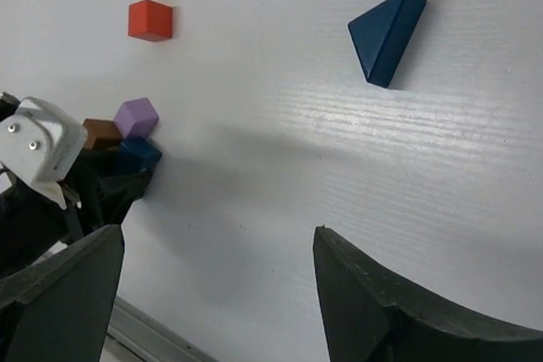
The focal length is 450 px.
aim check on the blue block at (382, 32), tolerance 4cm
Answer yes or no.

No

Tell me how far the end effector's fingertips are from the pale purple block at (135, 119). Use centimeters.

The distance from the fingertips to the pale purple block at (135, 119) is 30.5cm.

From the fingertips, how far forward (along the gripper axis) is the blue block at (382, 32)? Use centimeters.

Measured along the approach axis, the fingertips are short of the blue block at (382, 32) by 15.2cm.

